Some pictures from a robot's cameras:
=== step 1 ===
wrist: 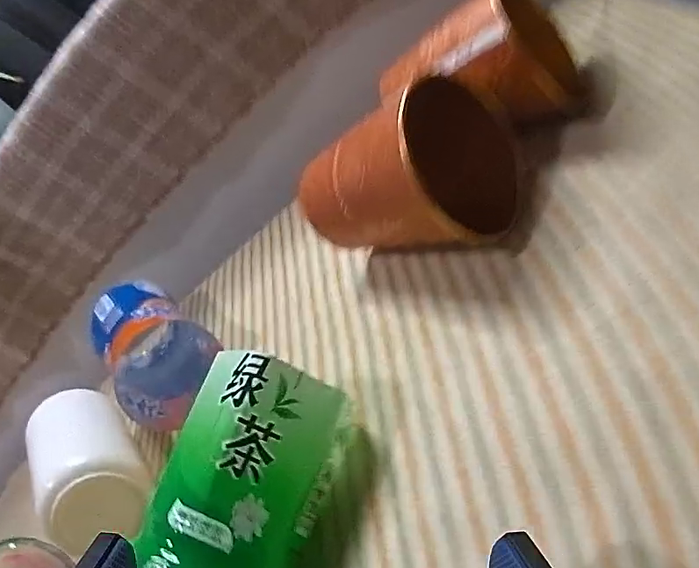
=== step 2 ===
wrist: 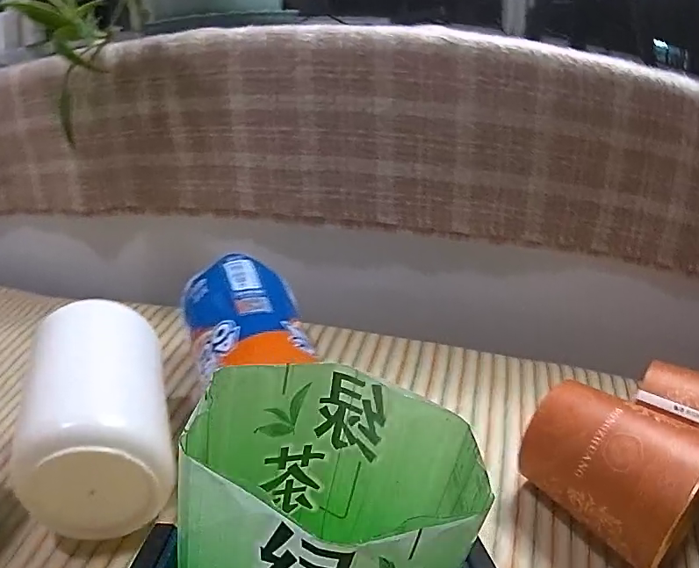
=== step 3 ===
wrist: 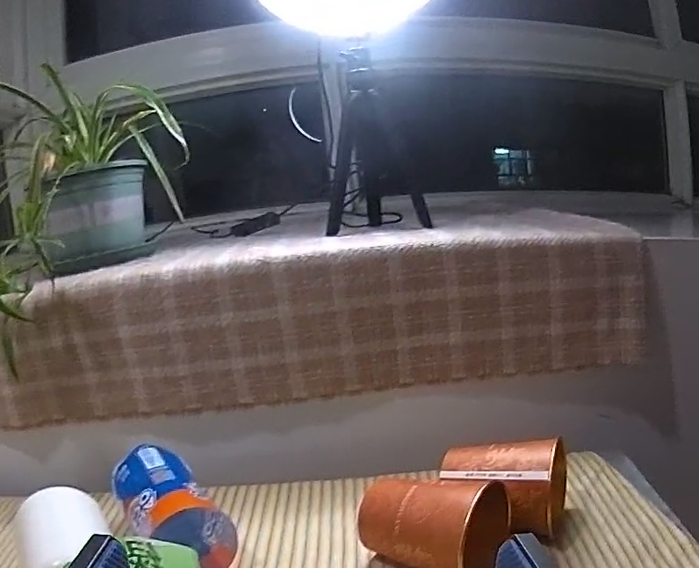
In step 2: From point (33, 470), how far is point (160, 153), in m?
About 0.254m.
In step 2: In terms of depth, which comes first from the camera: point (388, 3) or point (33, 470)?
Point (33, 470).
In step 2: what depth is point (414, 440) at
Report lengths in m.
About 0.111m.
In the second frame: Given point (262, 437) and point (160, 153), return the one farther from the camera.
Point (160, 153).
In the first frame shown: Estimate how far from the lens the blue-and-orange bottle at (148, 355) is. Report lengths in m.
About 0.261m.
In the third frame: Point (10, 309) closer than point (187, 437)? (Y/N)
Y.
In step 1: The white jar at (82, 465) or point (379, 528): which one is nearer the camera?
Point (379, 528).
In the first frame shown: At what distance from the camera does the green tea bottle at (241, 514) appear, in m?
About 0.158m.
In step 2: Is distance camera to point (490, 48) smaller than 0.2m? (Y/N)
N.
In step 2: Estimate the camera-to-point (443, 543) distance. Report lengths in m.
About 0.079m.
